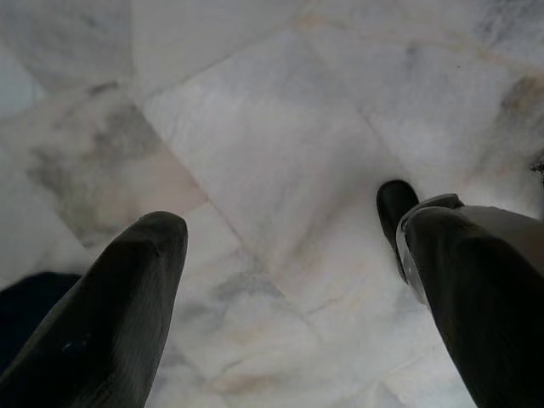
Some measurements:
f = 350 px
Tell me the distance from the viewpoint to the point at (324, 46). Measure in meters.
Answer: 0.593 meters
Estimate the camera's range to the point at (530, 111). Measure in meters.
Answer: 0.563 meters
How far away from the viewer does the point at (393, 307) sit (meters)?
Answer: 0.649 meters
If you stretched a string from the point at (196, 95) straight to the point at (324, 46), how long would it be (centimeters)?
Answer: 24.5 centimeters
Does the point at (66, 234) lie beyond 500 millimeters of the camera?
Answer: yes
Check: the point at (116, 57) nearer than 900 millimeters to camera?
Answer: yes
